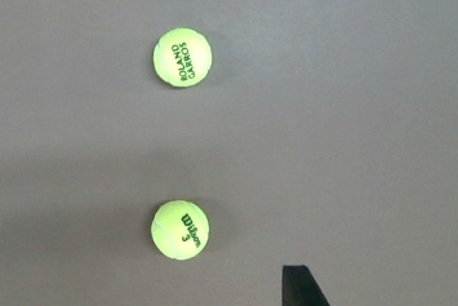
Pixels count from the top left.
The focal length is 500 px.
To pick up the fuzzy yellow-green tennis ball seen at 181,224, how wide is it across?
2.6 inches or so.
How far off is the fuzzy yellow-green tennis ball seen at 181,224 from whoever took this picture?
Approximately 22.2 inches.
